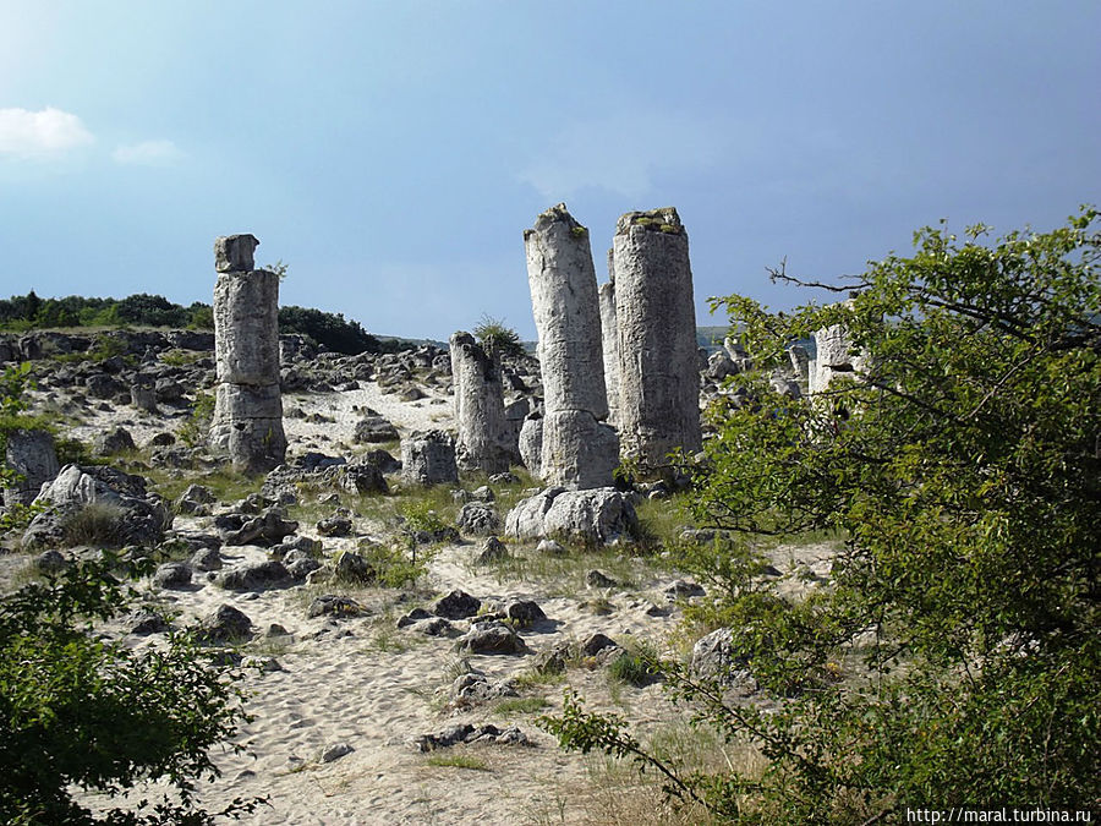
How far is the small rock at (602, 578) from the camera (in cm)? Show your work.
Edges: (585, 581), (616, 581)
Actual size: about 29.2 cm
Size in the image = 616 - 585 = 31 px
Focal length: about 920 px
Distance from the camera = focal length * actual size / size in the image = 920 * 29.2 / 31 = 866.6 cm
